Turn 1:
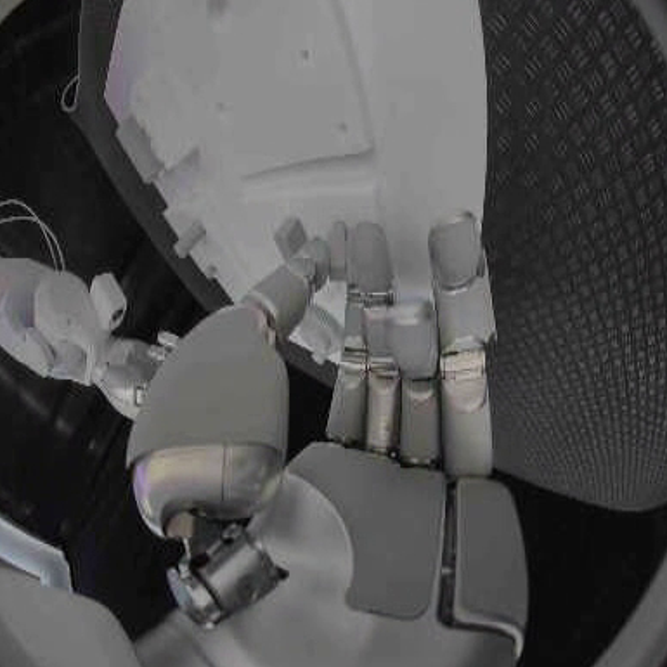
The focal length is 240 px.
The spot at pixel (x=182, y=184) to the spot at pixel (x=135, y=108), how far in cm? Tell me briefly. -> ~8.5 cm
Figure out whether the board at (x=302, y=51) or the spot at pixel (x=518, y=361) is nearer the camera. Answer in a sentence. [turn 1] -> The board at (x=302, y=51) is in front.
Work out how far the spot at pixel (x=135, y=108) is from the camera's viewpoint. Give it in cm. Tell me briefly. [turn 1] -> Looks like 12.8 cm.
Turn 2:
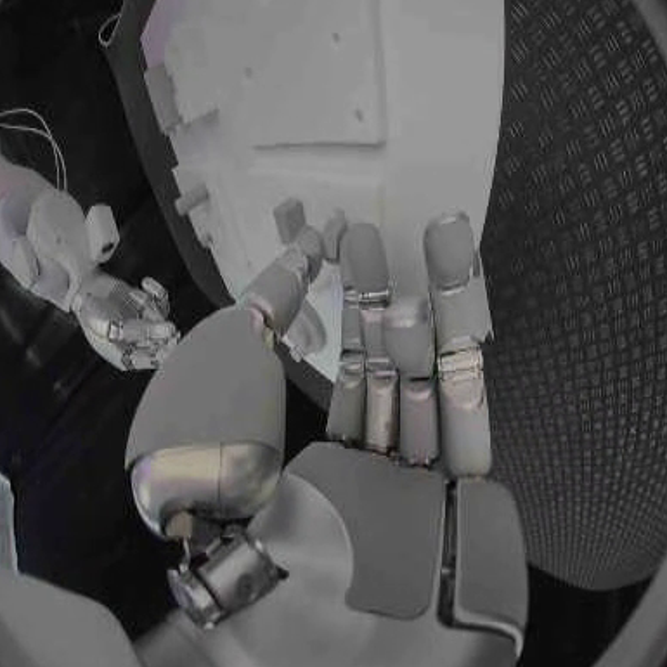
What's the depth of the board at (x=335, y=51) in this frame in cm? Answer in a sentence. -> The board at (x=335, y=51) sits about 7.2 cm away.
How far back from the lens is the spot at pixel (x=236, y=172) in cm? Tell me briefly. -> About 17.7 cm.
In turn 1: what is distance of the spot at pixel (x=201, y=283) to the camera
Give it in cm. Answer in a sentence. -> It's roughly 47.2 cm from the lens.
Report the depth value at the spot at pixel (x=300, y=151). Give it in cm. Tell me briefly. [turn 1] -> Close to 10.5 cm.
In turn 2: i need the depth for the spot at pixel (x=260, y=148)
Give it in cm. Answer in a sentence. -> It's about 14.4 cm away.
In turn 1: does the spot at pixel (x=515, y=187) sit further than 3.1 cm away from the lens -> yes
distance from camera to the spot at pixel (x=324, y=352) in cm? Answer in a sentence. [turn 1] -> The spot at pixel (x=324, y=352) sits about 24.2 cm away.
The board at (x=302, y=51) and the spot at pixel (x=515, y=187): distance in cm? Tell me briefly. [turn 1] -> 10.0 cm
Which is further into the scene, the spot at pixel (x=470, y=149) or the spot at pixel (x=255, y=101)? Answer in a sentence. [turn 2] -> The spot at pixel (x=255, y=101) is further away.
